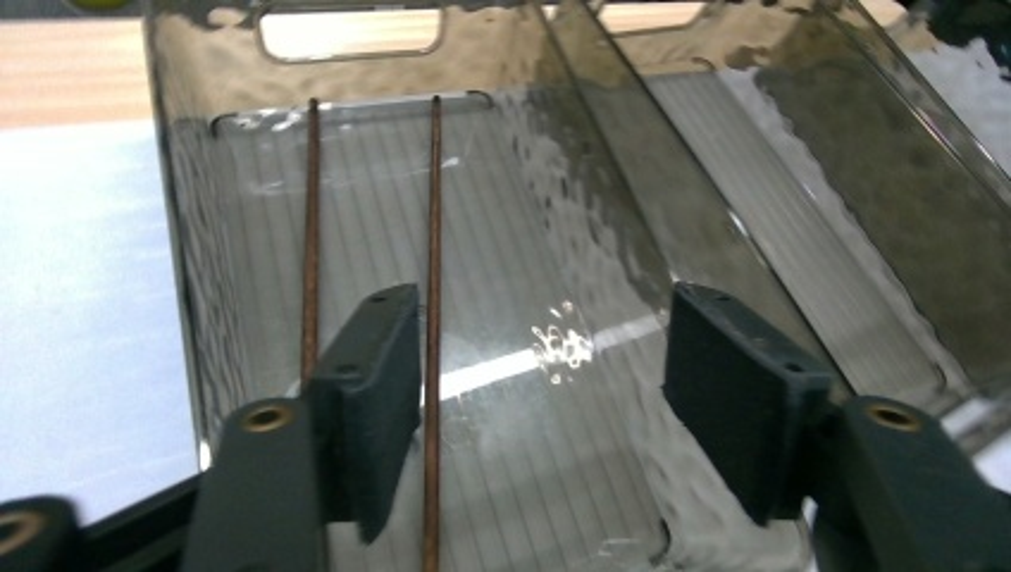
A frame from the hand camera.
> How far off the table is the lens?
The lens's height over the table is 215 millimeters.
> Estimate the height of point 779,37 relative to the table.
Measured up from the table, point 779,37 is at 32 millimeters.
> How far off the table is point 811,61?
Relative to the table, the height of point 811,61 is 34 millimeters.
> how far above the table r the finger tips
To bring its tips level with the table, the hand must descend 115 millimeters.
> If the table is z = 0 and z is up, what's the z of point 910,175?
Point 910,175 is 36 millimeters above the table.
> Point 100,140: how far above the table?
Relative to the table, the height of point 100,140 is 0 millimeters.
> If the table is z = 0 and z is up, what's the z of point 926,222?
Measured up from the table, point 926,222 is at 27 millimeters.
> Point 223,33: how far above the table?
Relative to the table, the height of point 223,33 is 45 millimeters.
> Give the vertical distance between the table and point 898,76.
Measured up from the table, point 898,76 is at 58 millimeters.
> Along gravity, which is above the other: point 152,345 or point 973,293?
Of point 152,345 and point 973,293, point 973,293 is higher.
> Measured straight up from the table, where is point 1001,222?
Relative to the table, the height of point 1001,222 is 53 millimeters.
